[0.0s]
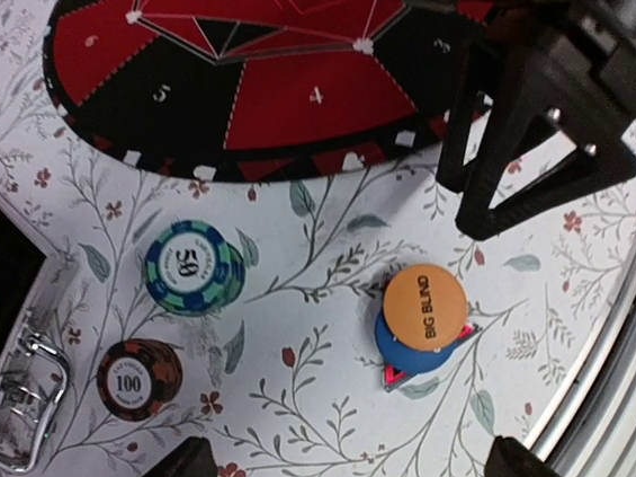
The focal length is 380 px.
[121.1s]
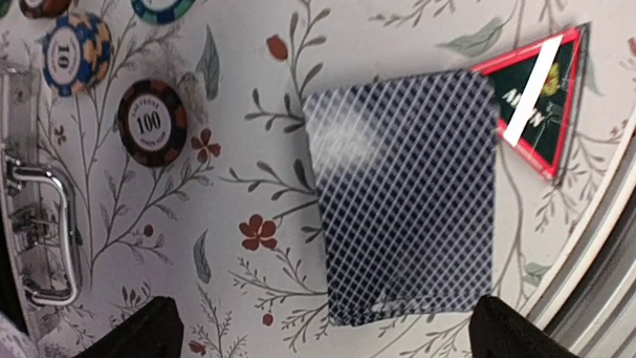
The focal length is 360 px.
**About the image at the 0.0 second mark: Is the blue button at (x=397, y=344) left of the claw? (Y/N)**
N

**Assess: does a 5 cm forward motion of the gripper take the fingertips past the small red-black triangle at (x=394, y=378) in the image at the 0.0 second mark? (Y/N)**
N

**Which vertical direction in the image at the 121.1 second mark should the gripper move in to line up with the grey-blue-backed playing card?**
Up

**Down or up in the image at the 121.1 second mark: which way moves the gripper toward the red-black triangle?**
Up

